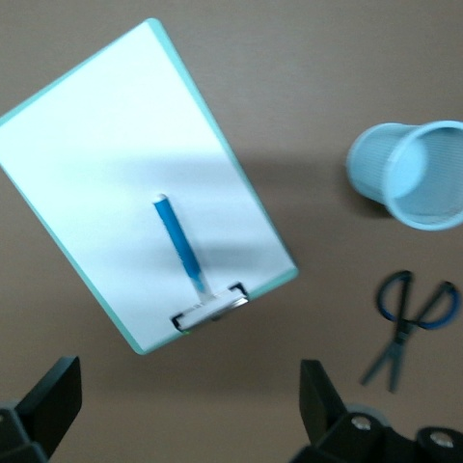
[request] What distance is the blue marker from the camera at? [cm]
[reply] 39.5cm from the camera.
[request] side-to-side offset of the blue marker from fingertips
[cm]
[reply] From here, 4.5cm to the left.
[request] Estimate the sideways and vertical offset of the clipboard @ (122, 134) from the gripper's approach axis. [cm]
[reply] Move 8.7cm to the left and 13.6cm up.
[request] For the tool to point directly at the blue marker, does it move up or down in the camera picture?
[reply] The gripper should go up.
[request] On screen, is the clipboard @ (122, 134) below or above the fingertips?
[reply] In the photo, the clipboard @ (122, 134) is above the fingertips.
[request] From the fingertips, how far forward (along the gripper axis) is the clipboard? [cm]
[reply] 24.4cm forward.
